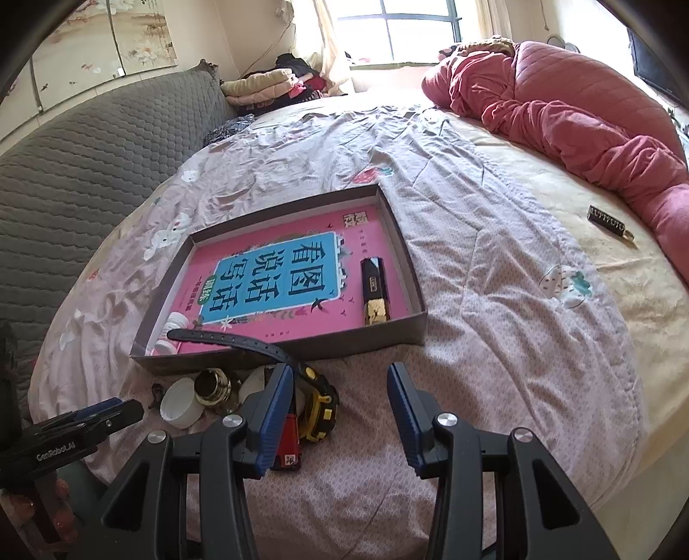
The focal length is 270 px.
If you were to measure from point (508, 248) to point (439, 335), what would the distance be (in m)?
0.144

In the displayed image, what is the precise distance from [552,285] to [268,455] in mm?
293

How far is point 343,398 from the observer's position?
194mm

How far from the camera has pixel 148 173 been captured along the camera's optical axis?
78.8 cm

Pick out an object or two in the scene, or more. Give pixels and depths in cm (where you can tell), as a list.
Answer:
- pink quilt [581,107]
- small dark case [609,219]
- tape measure [317,409]: 16.9 cm
- grey padded headboard [86,163]
- black strap [233,338]: 16.6 cm

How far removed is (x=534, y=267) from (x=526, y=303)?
0.186 ft

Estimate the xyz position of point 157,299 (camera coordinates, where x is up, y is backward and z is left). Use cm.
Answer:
(0.2, -28.3, 24.0)

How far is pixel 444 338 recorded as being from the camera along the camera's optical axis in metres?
0.198

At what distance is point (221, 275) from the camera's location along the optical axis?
12.59 inches

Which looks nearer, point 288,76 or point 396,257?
point 396,257

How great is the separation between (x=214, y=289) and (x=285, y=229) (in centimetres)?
13.0

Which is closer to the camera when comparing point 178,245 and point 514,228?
point 514,228

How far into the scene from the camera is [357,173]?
44.7 centimetres

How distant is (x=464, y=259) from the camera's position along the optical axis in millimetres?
261

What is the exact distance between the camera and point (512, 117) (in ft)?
1.524

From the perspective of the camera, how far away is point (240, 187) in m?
0.526

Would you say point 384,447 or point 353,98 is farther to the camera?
point 353,98

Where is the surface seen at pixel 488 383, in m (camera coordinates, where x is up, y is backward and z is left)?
(-0.060, -0.166, -0.107)
